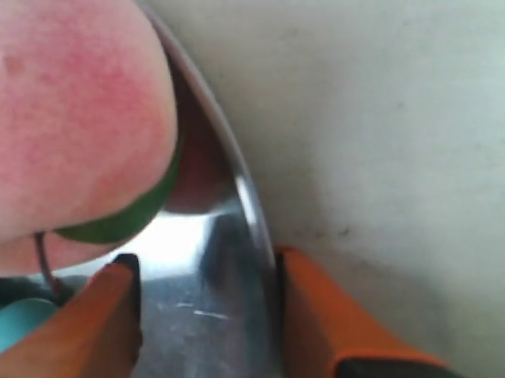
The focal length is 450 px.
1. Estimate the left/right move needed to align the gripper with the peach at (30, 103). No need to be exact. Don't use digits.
thirty-one millimetres to the left
